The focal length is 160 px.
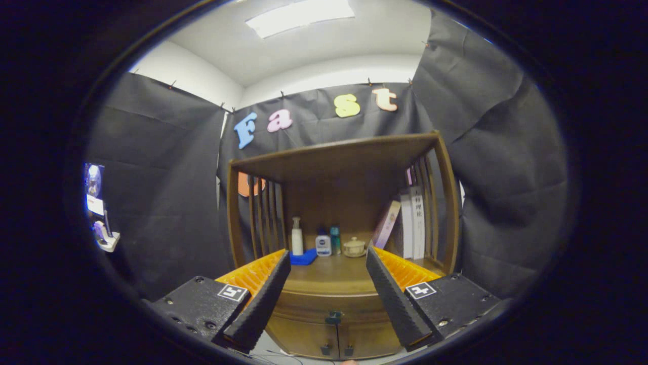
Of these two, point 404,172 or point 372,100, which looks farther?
point 372,100

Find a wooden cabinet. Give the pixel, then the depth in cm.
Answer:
[339, 203], 66.2 cm

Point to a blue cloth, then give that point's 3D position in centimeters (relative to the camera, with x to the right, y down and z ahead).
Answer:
[304,258], at (-8.6, 30.3, 52.2)

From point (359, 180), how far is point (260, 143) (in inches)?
37.93

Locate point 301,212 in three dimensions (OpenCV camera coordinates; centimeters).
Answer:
(-11.7, 13.8, 68.8)

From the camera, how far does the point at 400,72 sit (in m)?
1.439

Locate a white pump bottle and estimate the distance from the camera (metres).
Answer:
(297, 237), 0.621 metres

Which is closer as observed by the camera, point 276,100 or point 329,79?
point 276,100

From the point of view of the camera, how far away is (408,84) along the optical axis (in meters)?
1.070

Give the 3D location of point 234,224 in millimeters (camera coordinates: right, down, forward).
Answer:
(-258, 126, 382)

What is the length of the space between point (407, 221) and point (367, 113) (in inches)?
38.85

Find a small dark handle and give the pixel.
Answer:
(333, 318)

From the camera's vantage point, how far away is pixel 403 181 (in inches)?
24.35

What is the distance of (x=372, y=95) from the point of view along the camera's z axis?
112.4 centimetres

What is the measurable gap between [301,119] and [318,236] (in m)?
1.043

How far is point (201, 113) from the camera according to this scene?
994 millimetres

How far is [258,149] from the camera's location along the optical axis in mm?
1204

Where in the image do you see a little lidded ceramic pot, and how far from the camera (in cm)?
[354, 247], 54.6 cm

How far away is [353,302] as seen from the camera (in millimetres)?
262

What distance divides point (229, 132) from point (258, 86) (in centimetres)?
156.3

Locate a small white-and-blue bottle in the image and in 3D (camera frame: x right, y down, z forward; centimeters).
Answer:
(323,244), at (-2.1, 26.8, 60.5)

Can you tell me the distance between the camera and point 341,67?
66.19 inches
